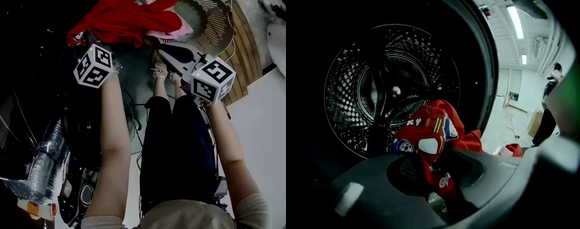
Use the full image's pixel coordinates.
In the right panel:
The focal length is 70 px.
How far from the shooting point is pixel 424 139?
7.3 cm

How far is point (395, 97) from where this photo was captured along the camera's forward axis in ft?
1.385

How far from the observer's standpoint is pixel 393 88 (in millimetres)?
398

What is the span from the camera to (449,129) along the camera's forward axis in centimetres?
7.8

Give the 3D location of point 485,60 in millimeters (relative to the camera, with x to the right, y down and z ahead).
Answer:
(103, -108, 98)

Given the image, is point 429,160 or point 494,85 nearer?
point 429,160

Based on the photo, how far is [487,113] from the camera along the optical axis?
0.650ft

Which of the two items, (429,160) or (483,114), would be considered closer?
(429,160)

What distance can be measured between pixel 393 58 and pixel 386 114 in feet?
1.215

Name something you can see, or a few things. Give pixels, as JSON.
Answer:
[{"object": "washing machine drum", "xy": [361, 90]}, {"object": "red garment", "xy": [428, 134]}]

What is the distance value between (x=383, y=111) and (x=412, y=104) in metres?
0.221

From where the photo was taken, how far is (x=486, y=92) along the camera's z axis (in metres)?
0.143

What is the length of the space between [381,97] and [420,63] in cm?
33.9

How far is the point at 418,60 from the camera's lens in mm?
381

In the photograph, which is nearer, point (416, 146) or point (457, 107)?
point (416, 146)

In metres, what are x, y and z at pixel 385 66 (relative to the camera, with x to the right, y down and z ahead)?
(-0.293, -0.278, 0.293)

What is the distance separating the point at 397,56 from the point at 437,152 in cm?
52.9

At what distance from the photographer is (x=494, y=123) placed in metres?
1.421
